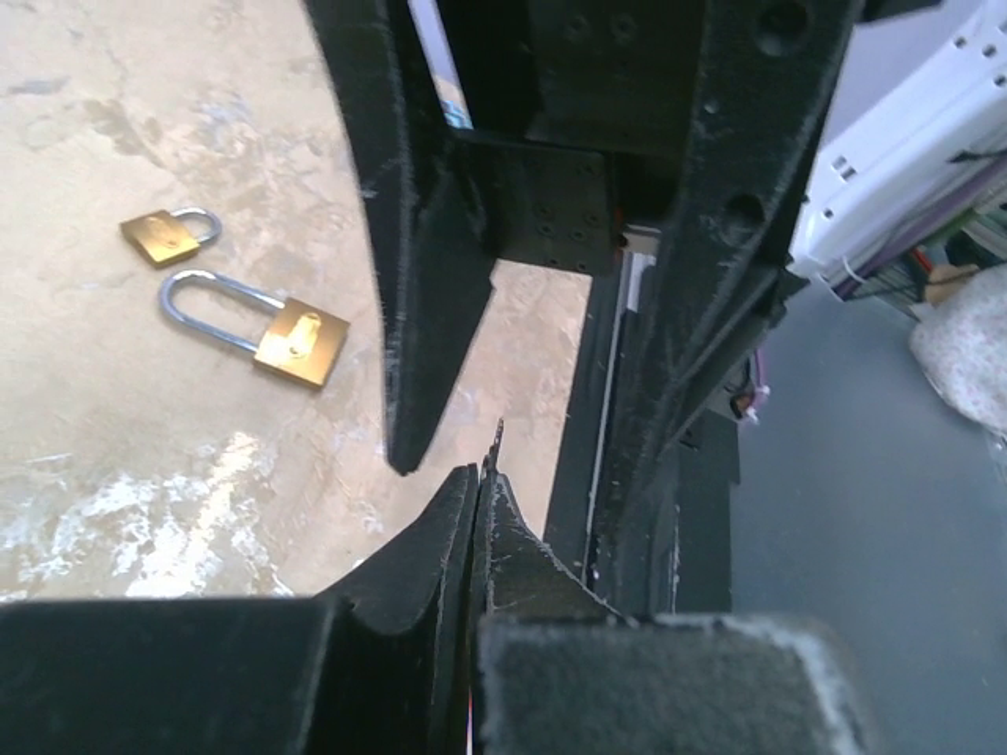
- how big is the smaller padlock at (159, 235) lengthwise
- 6.0 centimetres
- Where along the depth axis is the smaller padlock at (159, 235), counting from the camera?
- 39.7 centimetres
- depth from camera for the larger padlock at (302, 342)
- 39.7 centimetres
